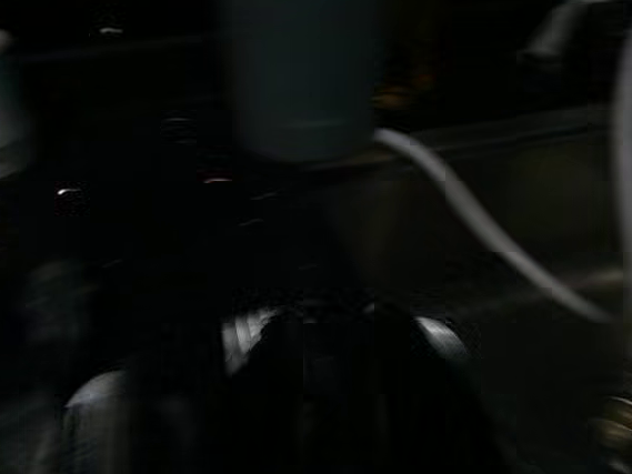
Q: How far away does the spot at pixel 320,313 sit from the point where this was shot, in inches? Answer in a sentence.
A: Along the camera's viewing axis, the spot at pixel 320,313 is 5.3in out.
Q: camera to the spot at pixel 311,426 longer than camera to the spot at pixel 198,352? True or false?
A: false
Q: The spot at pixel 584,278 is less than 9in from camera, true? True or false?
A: false
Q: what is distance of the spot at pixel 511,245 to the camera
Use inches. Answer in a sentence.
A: The spot at pixel 511,245 appears at a camera distance of 14.9in.
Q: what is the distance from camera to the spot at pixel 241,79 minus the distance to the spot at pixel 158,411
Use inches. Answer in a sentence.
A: With the spot at pixel 158,411 set to zero depth, the spot at pixel 241,79 sits at 7.0in.
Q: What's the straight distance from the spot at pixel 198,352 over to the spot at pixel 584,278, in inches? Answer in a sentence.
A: The straight-line distance between the spot at pixel 198,352 and the spot at pixel 584,278 is 19.4in.
